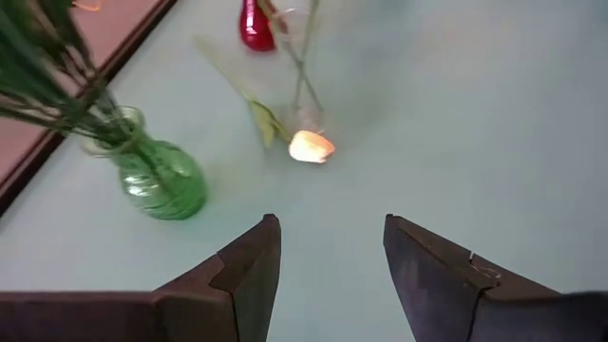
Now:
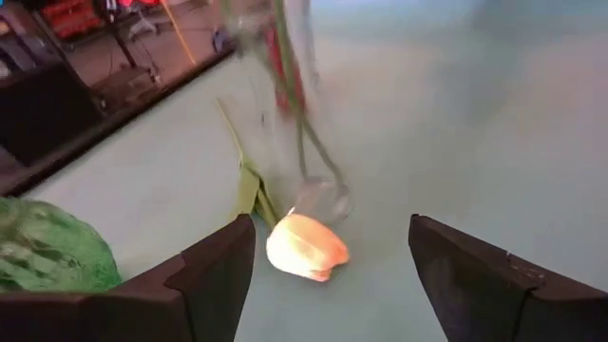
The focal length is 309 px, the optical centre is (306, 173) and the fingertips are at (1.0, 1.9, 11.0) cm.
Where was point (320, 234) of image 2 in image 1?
[317, 139]
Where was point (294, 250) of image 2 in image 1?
[307, 149]
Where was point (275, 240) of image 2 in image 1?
[296, 146]
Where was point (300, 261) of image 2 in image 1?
[311, 154]
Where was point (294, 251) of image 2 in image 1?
[307, 150]
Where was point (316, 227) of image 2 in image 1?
[315, 136]
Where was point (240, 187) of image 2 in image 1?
[256, 117]
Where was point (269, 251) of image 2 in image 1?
[292, 152]
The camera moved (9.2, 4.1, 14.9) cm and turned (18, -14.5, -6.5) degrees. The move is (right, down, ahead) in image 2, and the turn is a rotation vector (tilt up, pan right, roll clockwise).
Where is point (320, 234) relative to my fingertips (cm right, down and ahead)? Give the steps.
Match in image 1: (317, 139)
Lens distortion: small
Without the rotation = (317, 139) rotated by (-18, 14.5, 6.5) degrees = (397, 244)
Shift in x = 397 - 320 = 77 px
Pixels from centre = 397 - 306 = 91 px
Depth = (focal length * move right - pixels from centre * move ahead) / shift = (309 * 9.2 - 91 * 14.9) / 77 = (2842.8 - 1355.9) / 77 = 1486.9 / 77 = 19.3 cm
Right of the camera = (x - centre x) * depth / focal length = (320 - 306) * 19.3 / 309 = 0.9 cm
Down from the camera = (y - centre y) * depth / focal length = (234 - 173) * 19.3 / 309 = 3.8 cm
Offset = (right, down, depth) - fingertips = (0.9, 3.8, 19.3) - (1.0, 1.9, 11.0) = (-0.1, 1.9, 8.3) cm
Between the fingers? no
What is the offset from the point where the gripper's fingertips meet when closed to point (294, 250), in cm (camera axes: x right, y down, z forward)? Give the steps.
Match in image 1: (307, 149)
Lens distortion: small
Without the rotation = (307, 149) rotated by (-18, 14.5, 6.5) degrees = (386, 254)
Shift in x = 386 - 294 = 92 px
Pixels from centre = 386 - 306 = 80 px
Depth = (focal length * move right - pixels from centre * move ahead) / shift = (309 * 9.2 - 80 * 14.9) / 92 = (2842.8 - 1192) / 92 = 1650.8 / 92 = 17.9 cm
Right of the camera = (x - centre x) * depth / focal length = (294 - 306) * 17.9 / 309 = -0.7 cm
Down from the camera = (y - centre y) * depth / focal length = (250 - 173) * 17.9 / 309 = 4.5 cm
Offset = (right, down, depth) - fingertips = (-0.7, 4.5, 17.9) - (1.0, 1.9, 11.0) = (-1.7, 2.6, 6.9) cm
Between the fingers? no
